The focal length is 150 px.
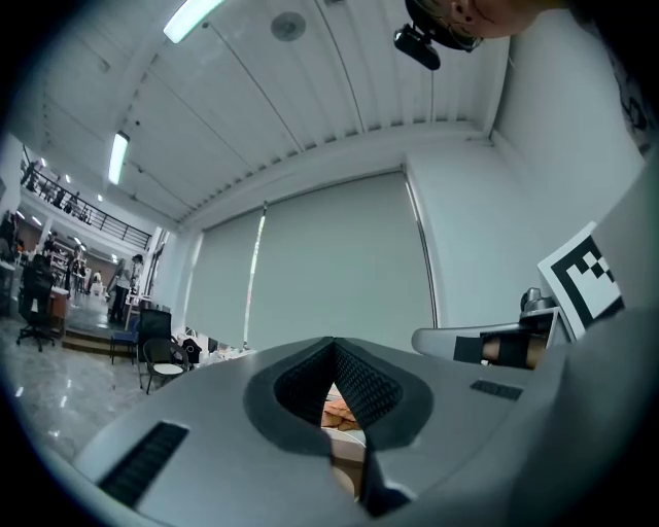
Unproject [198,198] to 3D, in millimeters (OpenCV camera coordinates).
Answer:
(-2290, -1078, 2084)

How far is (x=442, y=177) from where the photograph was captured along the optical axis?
1001 mm

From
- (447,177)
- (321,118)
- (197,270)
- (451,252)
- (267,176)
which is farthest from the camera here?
(197,270)

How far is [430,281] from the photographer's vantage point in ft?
3.342

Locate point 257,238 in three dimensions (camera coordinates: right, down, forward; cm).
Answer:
(-90.6, -27.8, 179.8)

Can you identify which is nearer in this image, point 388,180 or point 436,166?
point 436,166

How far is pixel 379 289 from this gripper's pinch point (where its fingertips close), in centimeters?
108.9

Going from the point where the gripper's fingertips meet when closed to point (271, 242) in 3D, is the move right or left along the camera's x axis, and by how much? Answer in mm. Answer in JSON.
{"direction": "left", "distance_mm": 691}

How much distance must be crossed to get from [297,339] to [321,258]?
73.1 centimetres

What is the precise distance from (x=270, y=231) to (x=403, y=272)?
1.483m

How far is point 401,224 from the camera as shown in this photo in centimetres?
122.5

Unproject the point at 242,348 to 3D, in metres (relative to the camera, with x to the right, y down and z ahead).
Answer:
(-0.941, 0.925, 1.386)

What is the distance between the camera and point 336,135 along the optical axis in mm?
1386

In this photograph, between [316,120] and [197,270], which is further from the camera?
[197,270]

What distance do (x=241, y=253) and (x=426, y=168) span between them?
2.196 meters

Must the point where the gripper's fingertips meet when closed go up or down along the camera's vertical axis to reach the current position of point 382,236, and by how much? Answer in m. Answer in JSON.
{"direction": "up", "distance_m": 0.259}

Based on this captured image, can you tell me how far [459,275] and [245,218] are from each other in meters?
2.476

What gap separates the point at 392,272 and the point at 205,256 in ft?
9.198

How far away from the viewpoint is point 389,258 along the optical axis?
117.4 cm

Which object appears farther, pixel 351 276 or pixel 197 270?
pixel 197 270

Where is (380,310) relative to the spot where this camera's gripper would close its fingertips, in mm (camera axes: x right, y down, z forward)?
(345, 307, 969)

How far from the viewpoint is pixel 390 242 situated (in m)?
1.211

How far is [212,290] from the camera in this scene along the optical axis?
185.0 cm

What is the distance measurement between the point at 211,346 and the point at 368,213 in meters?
2.524

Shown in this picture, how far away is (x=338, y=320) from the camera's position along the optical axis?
1160mm

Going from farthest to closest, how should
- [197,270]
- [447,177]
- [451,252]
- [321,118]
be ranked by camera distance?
[197,270], [321,118], [447,177], [451,252]

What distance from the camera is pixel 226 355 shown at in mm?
1367
